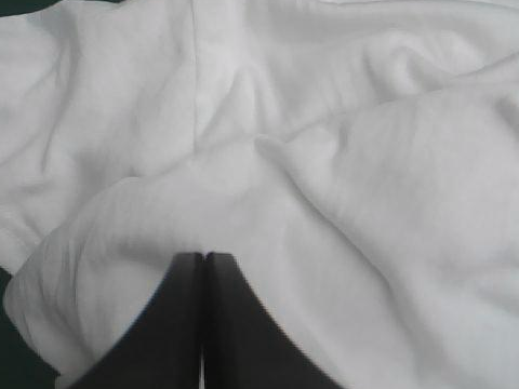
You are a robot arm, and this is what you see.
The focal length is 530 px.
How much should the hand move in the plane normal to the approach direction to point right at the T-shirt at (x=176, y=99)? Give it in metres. Go 0.009 m to the left and 0.022 m up.
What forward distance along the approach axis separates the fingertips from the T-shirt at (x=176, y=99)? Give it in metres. Around 0.085 m to go.
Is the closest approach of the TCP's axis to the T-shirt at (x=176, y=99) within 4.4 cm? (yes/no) Yes.
